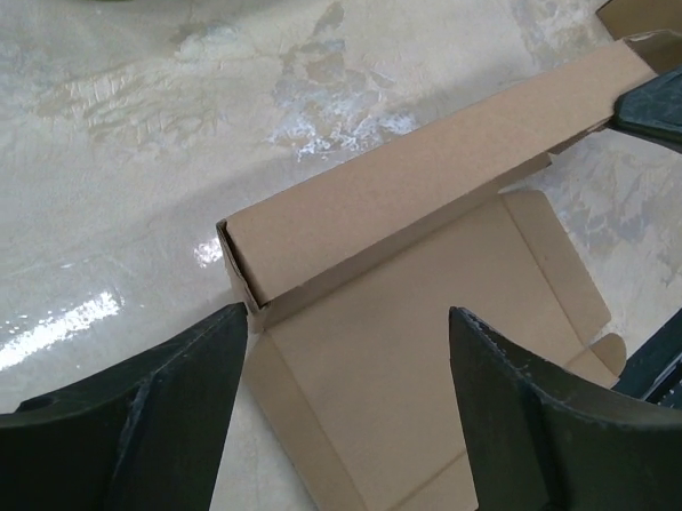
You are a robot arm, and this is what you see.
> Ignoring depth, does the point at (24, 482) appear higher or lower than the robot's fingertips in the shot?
lower
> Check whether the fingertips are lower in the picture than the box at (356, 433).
no
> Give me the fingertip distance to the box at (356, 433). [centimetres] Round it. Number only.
15
